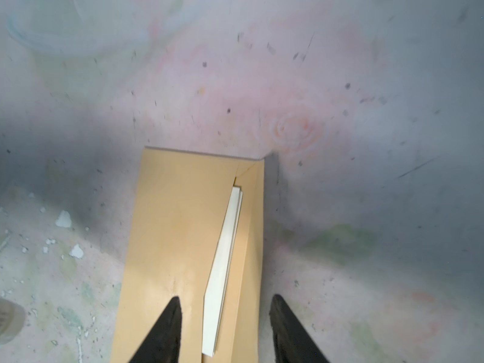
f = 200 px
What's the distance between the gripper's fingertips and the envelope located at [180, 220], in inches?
4.0
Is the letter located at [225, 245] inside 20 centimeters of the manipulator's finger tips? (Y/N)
Y.
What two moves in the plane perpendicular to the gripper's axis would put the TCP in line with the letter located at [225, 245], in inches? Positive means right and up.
0.1, -1.2
